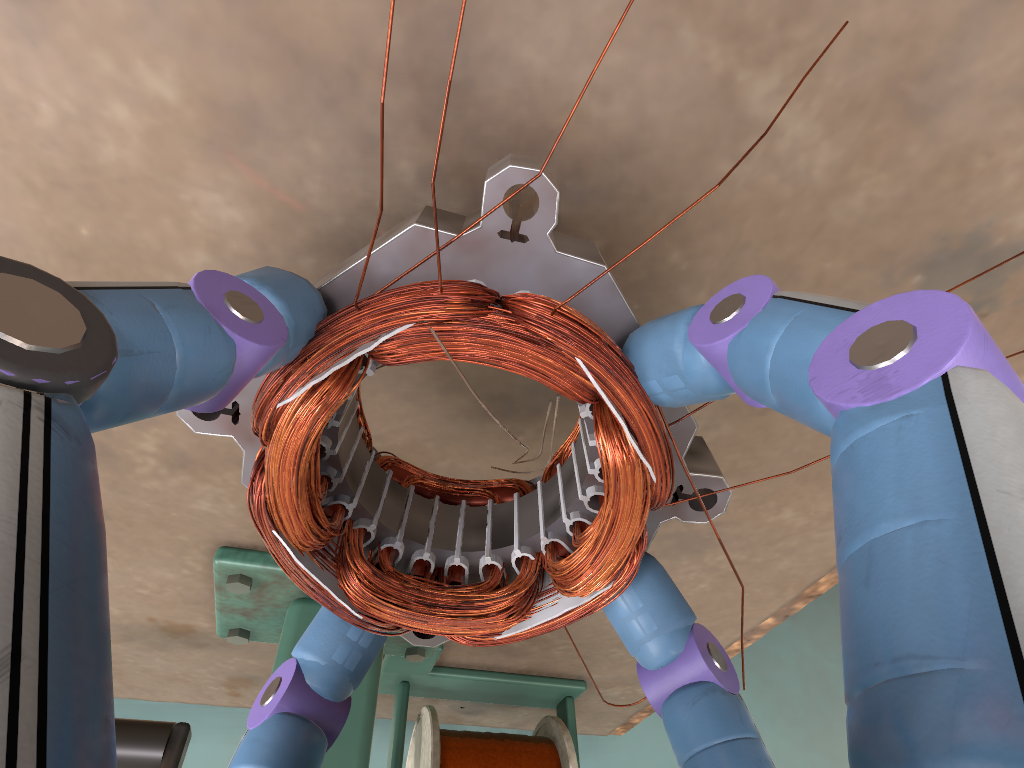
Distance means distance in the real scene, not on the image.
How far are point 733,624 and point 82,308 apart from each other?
42.6 centimetres

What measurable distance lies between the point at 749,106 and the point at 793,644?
30.86 inches

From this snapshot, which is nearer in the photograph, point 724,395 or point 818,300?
point 818,300

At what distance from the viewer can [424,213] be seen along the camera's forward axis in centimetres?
15.4

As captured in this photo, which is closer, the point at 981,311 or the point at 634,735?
the point at 981,311

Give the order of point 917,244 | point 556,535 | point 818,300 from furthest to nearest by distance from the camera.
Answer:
1. point 917,244
2. point 556,535
3. point 818,300

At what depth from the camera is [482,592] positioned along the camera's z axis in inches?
7.02

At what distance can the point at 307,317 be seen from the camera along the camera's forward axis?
0.438 ft

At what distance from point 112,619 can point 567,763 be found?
1.020 feet

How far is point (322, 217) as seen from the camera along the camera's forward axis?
193 mm

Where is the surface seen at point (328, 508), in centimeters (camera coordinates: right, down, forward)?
(-5.3, 3.6, 17.8)

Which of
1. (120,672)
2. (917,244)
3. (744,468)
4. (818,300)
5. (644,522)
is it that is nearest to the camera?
(818,300)

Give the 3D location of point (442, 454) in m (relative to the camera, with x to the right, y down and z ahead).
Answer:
(-0.032, 0.032, 0.278)

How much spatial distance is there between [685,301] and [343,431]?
127mm

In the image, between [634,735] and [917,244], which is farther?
[634,735]

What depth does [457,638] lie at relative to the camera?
6.99 inches

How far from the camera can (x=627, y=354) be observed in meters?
0.14

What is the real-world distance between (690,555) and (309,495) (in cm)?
25.2

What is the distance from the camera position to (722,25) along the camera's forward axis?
0.16 meters

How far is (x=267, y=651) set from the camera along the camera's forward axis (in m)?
0.43

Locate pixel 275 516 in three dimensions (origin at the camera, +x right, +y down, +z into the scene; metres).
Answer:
(-0.060, 0.034, 0.155)

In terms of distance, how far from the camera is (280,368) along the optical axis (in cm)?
13.8

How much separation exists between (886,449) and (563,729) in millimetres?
432
